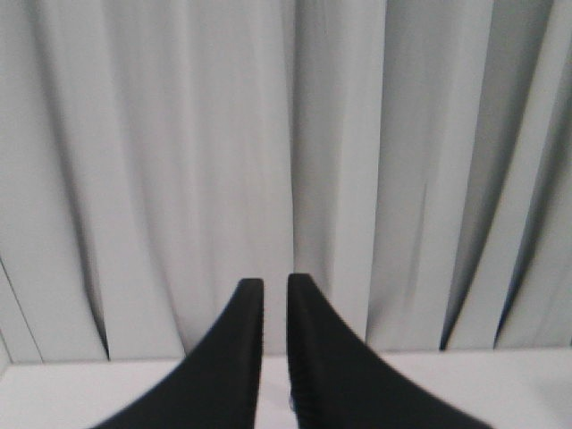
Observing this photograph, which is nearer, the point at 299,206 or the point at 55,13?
the point at 55,13

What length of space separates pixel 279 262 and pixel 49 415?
1.217 feet

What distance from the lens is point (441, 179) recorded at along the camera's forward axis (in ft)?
1.745

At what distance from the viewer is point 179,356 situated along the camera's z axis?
2.225 feet

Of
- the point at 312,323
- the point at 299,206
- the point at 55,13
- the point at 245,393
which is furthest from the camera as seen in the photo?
the point at 299,206

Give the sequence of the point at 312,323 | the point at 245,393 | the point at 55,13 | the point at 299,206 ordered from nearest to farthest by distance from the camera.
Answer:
the point at 245,393
the point at 312,323
the point at 55,13
the point at 299,206

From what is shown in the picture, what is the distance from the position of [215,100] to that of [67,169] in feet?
0.682

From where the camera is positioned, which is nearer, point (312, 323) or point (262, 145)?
point (312, 323)

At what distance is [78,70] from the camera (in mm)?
466

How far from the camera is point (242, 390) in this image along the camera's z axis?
68mm

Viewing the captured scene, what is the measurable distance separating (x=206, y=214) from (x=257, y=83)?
188 mm

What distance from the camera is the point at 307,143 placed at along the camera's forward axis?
0.542 meters

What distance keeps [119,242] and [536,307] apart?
1.969 ft

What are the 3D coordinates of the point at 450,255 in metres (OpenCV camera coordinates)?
(0.225, 0.083, 0.605)

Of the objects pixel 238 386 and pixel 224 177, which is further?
pixel 224 177

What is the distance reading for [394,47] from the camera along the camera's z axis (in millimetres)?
503

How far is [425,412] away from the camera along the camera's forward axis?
63mm

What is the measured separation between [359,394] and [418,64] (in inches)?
18.99

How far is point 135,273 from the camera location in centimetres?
58.4

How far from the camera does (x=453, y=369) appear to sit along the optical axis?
2.182 feet

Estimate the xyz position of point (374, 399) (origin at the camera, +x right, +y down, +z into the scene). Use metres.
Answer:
(0.013, 0.031, 0.066)

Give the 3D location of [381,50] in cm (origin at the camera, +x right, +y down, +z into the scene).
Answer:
(10.1, -15.4, 46.9)

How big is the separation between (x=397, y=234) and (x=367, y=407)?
55.3 cm
